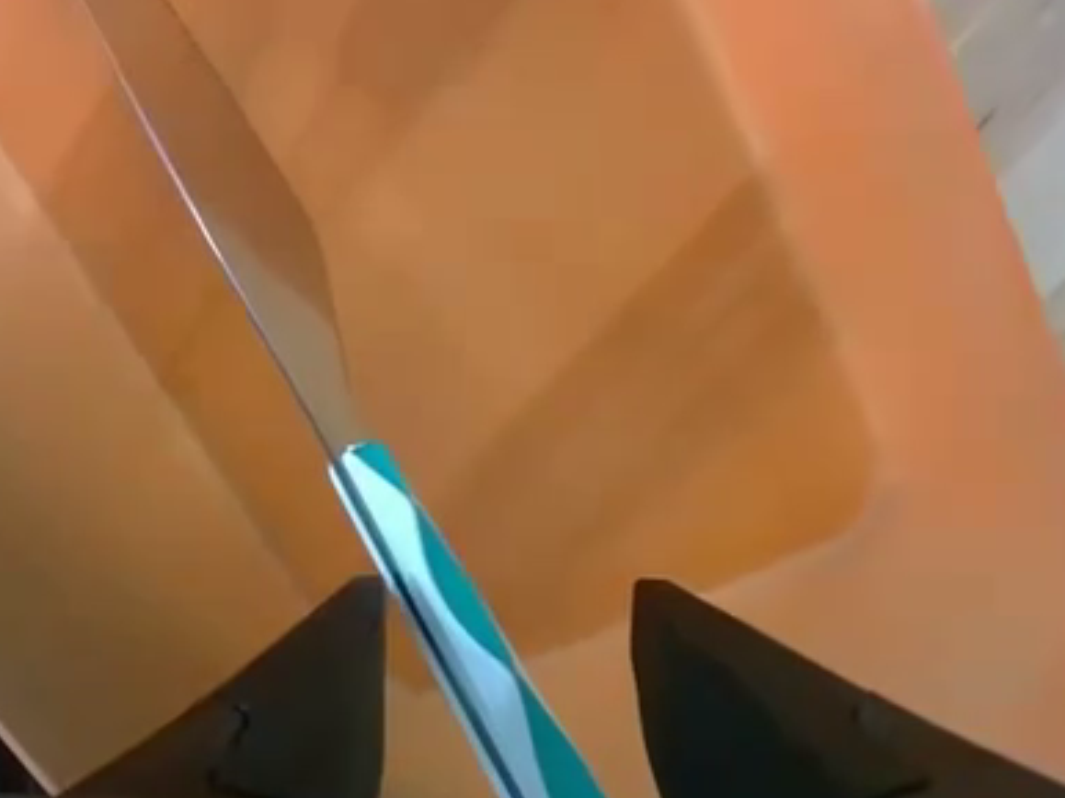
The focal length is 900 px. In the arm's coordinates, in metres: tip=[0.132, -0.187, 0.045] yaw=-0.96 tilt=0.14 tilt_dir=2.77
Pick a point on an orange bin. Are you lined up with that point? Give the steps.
Orange bin: at (644, 285)
Spot straight below the gripper: (512, 614)
Error right in the image ≈ 0.018 m
Error up in the image ≈ 0.028 m
Image right, in the arm's axes = (cos(yaw), sin(yaw)) = (cos(-0.96), sin(-0.96)) = (0.574, -0.819)
Image up, in the arm's axes = (-sin(yaw), cos(yaw)) = (0.819, 0.574)
Move = error right * image right + error up * image up = 0.018 * (0.574, -0.819) + 0.028 * (0.819, 0.574) = (0.033, 0.001) m
New position = tip + move = (0.132, -0.187) + (0.033, 0.001) = (0.165, -0.186) m
Length of the move = sqrt(0.033^2 + 0.001^2) = 0.033 m
Lined up (within 0.02 m)? 0.033 >= 0.02, so no
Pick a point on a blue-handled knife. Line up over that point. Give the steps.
Blue-handled knife: at (464, 647)
Spot straight below the gripper: (512, 614)
Error right in the image ≈ -0.006 m
Error up in the image ≈ -0.002 m
Image right, in the arm's axes = (cos(yaw), sin(yaw)) = (cos(-0.96), sin(-0.96)) = (0.574, -0.819)
Image up, in the arm's axes = (-sin(yaw), cos(yaw)) = (0.819, 0.574)
Move = error right * image right + error up * image up = -0.006 * (0.574, -0.819) + (-0.002) * (0.819, 0.574) = (-0.005, 0.004) m
New position = tip + move = (0.132, -0.187) + (-0.005, 0.004) = (0.127, -0.183) m
Length of the move = sqrt((-0.005)^2 + 0.004^2) = 0.006 m
Lined up to begin with (within 0.02 m)? 0.006 < 0.02, so yes
